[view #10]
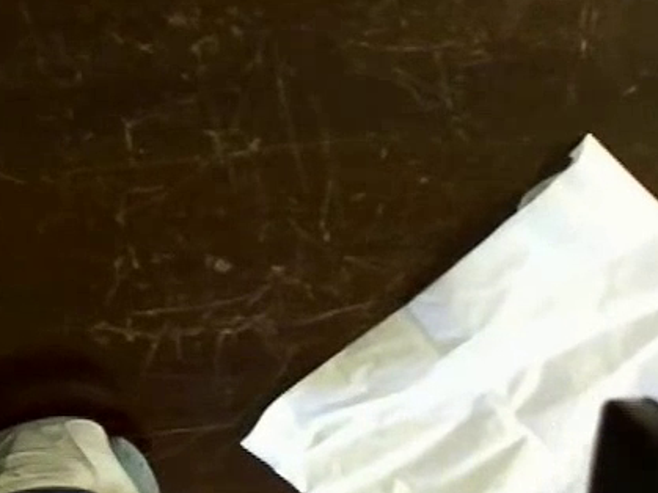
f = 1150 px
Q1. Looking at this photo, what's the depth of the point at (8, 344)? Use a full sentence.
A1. The camera sees the point at (8, 344) at a depth of 46.7 cm.

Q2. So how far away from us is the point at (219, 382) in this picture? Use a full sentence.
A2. From where the picture was taken, the point at (219, 382) is about 49.4 cm away.

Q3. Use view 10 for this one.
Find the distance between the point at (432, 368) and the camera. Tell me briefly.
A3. The scene depth at the point at (432, 368) is 50.4 cm.

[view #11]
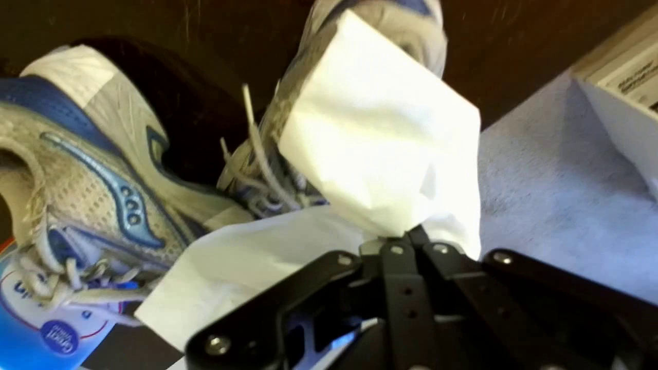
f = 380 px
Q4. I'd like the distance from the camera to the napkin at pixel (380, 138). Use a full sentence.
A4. The napkin at pixel (380, 138) lies at roughly 14.6 cm from the camera.

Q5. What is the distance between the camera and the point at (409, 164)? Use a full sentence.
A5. Relative to the camera, the point at (409, 164) sits at a depth of 14.5 cm.

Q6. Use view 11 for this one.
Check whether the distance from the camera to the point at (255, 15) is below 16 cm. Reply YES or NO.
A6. NO

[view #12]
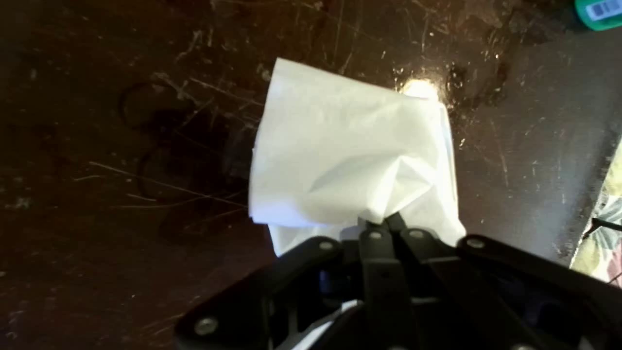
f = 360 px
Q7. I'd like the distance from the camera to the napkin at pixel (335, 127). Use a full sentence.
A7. The napkin at pixel (335, 127) has a depth from the camera of 14.7 cm.

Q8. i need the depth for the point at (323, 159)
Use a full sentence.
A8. The point at (323, 159) lies at roughly 14.7 cm from the camera.

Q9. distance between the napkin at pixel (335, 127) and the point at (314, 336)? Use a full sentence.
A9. The distance separating the napkin at pixel (335, 127) and the point at (314, 336) is roughly 7.9 cm.

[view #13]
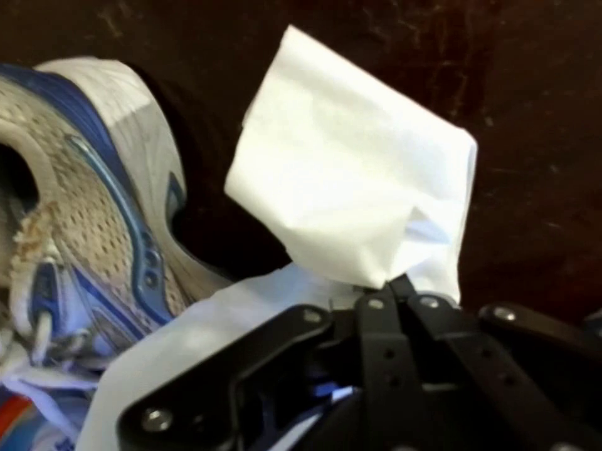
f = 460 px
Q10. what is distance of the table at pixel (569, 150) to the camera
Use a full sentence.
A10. The image puts the table at pixel (569, 150) at a depth of 22.2 cm.

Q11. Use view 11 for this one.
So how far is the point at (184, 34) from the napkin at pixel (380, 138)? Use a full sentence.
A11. Measured point to point, the point at (184, 34) and the napkin at pixel (380, 138) are 19.4 cm apart.

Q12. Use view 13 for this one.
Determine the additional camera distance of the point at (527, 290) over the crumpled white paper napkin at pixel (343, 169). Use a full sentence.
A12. The front-to-back separation from the crumpled white paper napkin at pixel (343, 169) back to the point at (527, 290) is 9.4 cm.

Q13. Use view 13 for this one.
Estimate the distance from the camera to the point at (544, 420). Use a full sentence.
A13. The range from the camera to the point at (544, 420) is 7.6 cm.

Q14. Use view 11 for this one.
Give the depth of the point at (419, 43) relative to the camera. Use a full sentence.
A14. The range from the camera to the point at (419, 43) is 17.5 cm.

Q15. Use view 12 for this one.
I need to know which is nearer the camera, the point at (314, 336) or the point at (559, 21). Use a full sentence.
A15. Comparing how far the point at (314, 336) and the point at (559, 21) are from the camera, the nearer is the point at (314, 336).

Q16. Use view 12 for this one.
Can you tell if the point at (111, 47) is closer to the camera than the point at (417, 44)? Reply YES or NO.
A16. YES

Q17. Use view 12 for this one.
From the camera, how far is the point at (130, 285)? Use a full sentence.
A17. The z-distance from the camera to the point at (130, 285) is 20.1 cm.

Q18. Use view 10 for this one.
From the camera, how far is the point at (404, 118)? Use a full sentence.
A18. The point at (404, 118) lies at roughly 46.5 cm from the camera.

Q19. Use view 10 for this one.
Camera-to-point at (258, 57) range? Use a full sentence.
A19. The point at (258, 57) has a depth from the camera of 44.1 cm.

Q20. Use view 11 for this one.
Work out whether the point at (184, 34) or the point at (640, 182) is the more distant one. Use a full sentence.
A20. Between the point at (184, 34) and the point at (640, 182), the one lying at greater depth is the point at (640, 182).

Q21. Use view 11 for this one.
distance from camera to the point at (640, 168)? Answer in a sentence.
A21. The distance between the camera and the point at (640, 168) comes out to 134.3 cm.

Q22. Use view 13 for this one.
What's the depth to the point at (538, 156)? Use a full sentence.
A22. In camera coordinates, the point at (538, 156) has a depth of 22.5 cm.

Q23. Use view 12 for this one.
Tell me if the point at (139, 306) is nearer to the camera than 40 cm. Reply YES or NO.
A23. YES

